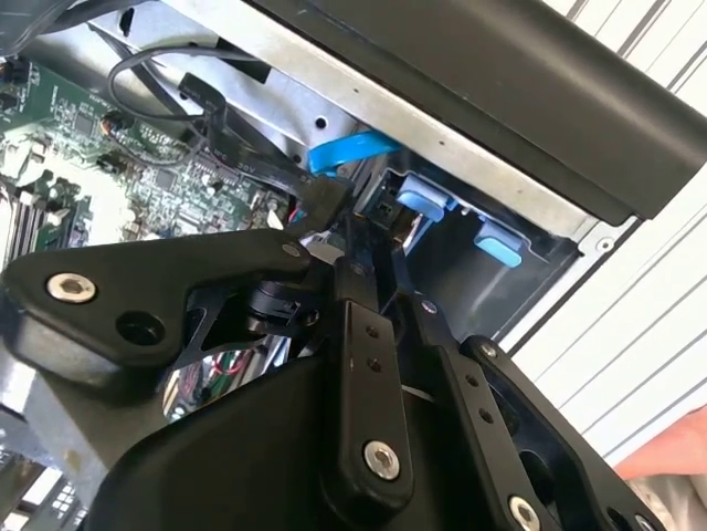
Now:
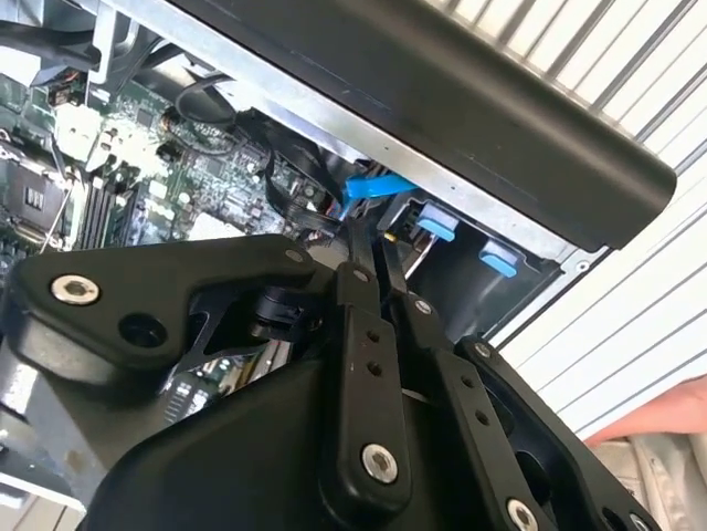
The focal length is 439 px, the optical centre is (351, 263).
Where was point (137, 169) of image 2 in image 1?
[77, 186]
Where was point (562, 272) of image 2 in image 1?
[580, 254]
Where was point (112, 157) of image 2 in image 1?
[47, 173]
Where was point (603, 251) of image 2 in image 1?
[630, 224]
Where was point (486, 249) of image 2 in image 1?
[482, 233]
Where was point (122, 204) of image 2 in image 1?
[55, 223]
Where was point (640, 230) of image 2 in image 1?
[677, 192]
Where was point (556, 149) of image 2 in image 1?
[569, 87]
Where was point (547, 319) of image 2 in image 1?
[539, 346]
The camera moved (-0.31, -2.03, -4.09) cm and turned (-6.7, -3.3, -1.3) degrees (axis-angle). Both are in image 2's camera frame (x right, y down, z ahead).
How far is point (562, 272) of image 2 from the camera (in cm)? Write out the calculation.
In image 1: (580, 254)
Lens distortion: small
Without the rotation = (580, 254) rotated by (6.7, 3.3, 1.3) degrees = (616, 207)
Disparity in y = 207 - 272 = -65 px
Pixels from centre = 207 - 263 = -56 px
Depth = (focal length · move down - pixels from centre · move ahead) / disparity = (439 · (-2.03) - (-56) · (-4.09)) / (-65) = (-891.17 - 229.04) / (-65) = -1120.21 / (-65) = 17.2 cm
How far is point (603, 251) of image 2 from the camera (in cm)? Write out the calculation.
In image 1: (630, 224)
Lens distortion: small
Without the rotation = (630, 224) rotated by (6.7, 3.3, 1.3) degrees = (674, 176)
Disparity in y = 176 - 251 = -75 px
Pixels from centre = 176 - 263 = -87 px
Depth = (focal length · move down - pixels from centre · move ahead) / disparity = (439 · (-2.03) - (-87) · (-4.09)) / (-75) = (-891.17 - 355.83) / (-75) = -1247 / (-75) = 16.6 cm
